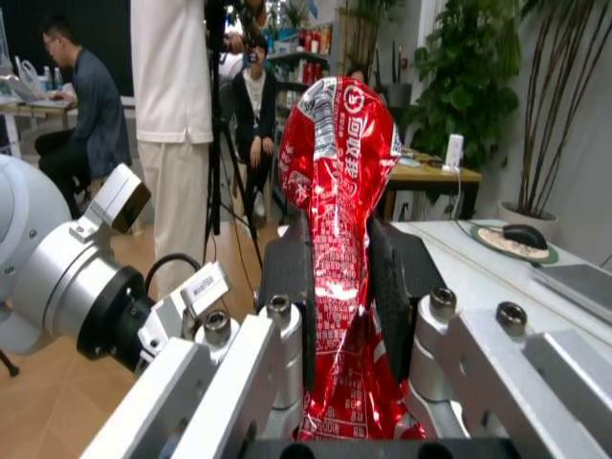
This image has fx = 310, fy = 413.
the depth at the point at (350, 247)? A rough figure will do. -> 11 cm
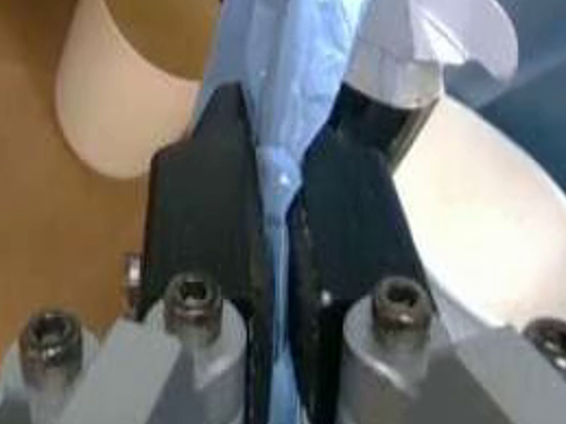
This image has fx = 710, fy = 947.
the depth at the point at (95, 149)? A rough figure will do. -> 97 cm
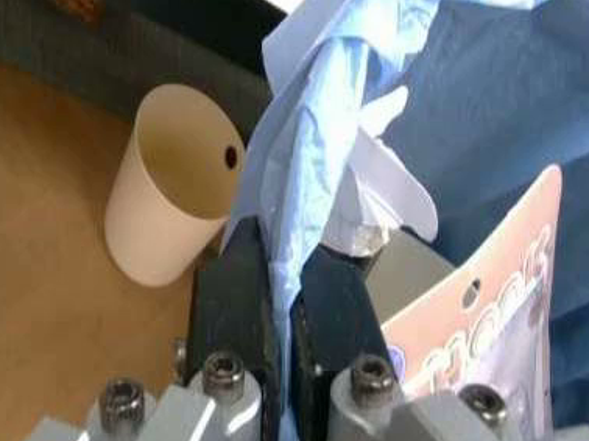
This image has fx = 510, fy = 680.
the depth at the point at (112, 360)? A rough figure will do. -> 89 cm
